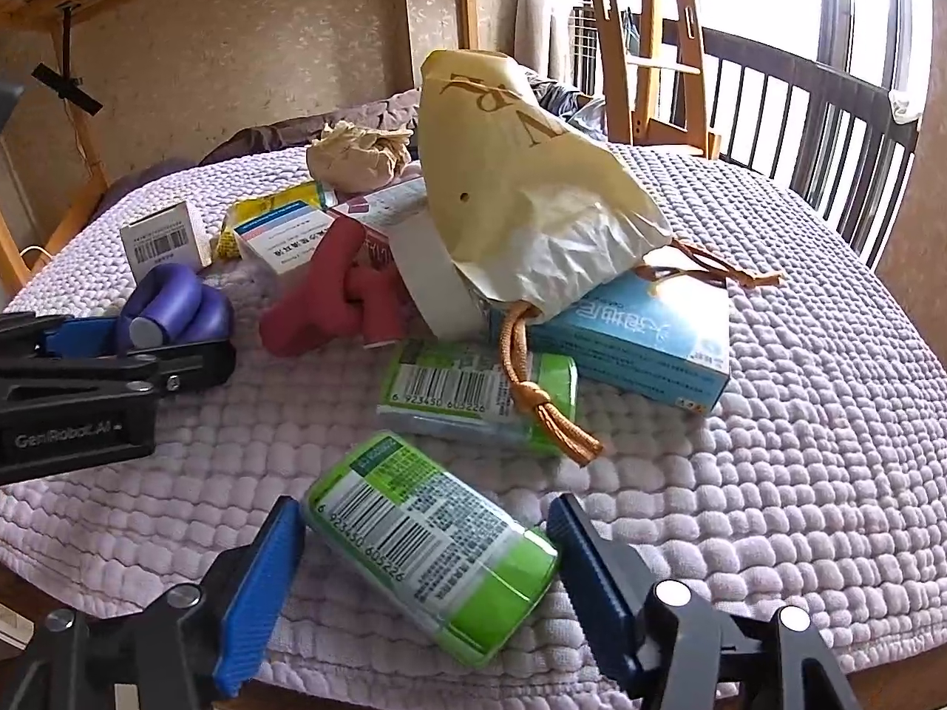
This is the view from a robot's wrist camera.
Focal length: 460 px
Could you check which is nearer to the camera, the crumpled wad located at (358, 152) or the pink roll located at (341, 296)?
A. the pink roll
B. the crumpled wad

A

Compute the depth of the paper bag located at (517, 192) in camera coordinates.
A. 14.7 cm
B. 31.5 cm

A

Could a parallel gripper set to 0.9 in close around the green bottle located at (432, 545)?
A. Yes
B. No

B

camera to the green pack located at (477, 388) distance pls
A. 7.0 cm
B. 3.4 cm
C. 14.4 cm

C

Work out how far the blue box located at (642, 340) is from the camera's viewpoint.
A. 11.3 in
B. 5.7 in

B

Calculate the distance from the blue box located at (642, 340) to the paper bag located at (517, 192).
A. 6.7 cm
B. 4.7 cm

A

